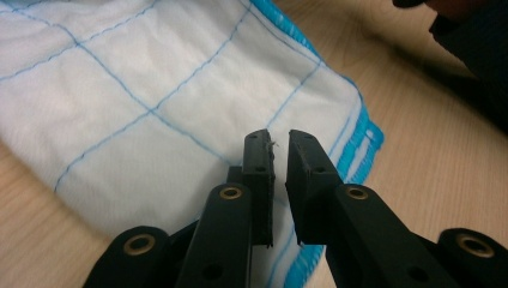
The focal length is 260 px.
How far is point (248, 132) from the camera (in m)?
0.13
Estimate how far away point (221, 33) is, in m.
0.17
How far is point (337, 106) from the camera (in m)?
0.15
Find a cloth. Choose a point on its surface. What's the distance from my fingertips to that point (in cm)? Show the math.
Where the fingertips would meet: at (276, 161), depth ≈ 11.4 cm
Cloth: at (149, 90), depth ≈ 13.3 cm
Forward = object depth − fingertip depth = 13.3 − 11.4 = 1.9 cm
Right of the fingertips ≈ -6.3 cm
Down from the fingertips ≈ -3.5 cm
Distance = √(forward² + right² + down²) = √(1.9² + (-6.3)² + (-3.5)²) = 7.5 cm
